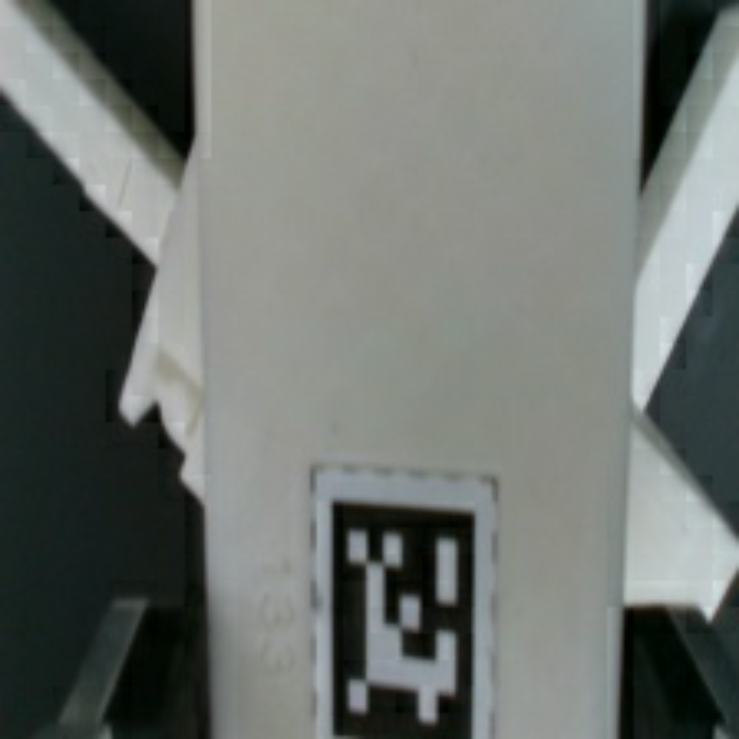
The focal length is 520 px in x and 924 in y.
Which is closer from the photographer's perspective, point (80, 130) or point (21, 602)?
point (80, 130)

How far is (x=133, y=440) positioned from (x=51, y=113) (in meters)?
0.09

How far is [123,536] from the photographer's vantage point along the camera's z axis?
25.5 cm

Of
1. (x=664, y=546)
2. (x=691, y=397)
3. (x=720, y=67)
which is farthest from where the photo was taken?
(x=691, y=397)

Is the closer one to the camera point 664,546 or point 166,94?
point 664,546

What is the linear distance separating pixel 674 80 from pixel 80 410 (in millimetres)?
279

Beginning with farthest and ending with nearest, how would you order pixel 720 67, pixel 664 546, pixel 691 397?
pixel 691 397
pixel 720 67
pixel 664 546

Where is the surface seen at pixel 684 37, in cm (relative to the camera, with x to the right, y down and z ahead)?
(12.9, -7.7, 21.8)

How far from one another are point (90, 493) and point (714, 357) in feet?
0.96

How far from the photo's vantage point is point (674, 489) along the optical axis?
0.357 ft

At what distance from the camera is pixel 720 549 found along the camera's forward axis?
4.29 inches

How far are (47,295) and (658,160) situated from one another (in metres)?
0.28

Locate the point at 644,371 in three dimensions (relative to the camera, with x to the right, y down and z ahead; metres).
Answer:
(0.107, 0.002, 0.207)

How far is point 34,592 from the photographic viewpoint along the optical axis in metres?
0.26

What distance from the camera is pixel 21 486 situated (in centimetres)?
25.5

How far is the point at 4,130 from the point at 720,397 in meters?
0.33

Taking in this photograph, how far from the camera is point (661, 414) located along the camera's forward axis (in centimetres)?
23.7

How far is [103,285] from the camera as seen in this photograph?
0.24 meters

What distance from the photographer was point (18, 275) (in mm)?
243

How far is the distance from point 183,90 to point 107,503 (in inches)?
4.62

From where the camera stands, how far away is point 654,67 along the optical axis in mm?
221

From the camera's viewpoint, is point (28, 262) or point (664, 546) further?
point (28, 262)

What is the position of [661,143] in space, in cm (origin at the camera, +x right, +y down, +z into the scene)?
(12.3, -5.3, 22.4)
